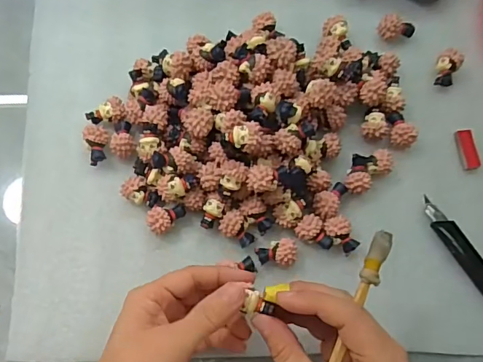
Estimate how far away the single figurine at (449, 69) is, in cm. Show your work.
Endpoints: (455, 49), (436, 86)
Real size ≈ 3.4 cm
Apparent size = √((455 - 436)² + (86 - 49)²) = 42 px
Focal length ≈ 460 px
Distance from the camera = focal length · real size / apparent size = 460 · 3.4 / 42 = 37.2 cm
